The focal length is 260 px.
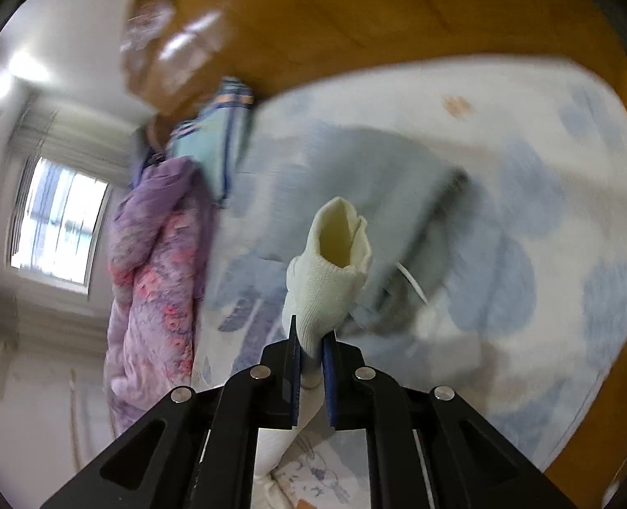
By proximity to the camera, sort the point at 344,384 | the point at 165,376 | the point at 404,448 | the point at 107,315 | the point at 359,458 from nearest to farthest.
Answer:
the point at 404,448, the point at 344,384, the point at 359,458, the point at 165,376, the point at 107,315

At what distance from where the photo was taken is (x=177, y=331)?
64.3 centimetres

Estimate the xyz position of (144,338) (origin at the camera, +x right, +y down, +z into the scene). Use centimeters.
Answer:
(-53.0, 26.4, 63.2)

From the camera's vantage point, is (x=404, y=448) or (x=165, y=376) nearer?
(x=404, y=448)

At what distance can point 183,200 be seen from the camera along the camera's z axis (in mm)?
714

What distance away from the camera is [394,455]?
0.150 feet

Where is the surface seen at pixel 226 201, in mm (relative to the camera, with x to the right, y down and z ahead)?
(-250, -152, 684)

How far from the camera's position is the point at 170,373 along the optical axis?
2.059 feet

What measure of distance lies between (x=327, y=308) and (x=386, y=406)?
1.83 inches

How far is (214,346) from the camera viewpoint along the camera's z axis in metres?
0.598

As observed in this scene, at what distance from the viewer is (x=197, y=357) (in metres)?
0.658

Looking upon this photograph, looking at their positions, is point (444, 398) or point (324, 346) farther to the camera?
point (324, 346)

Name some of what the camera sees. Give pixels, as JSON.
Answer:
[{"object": "grey garment", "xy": [375, 185]}, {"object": "pinched cuff", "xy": [333, 264]}]

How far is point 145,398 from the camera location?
2.181ft

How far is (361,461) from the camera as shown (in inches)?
9.63

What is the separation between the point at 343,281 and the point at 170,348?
741mm

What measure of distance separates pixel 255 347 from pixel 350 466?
1.011 feet

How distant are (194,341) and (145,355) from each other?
198mm
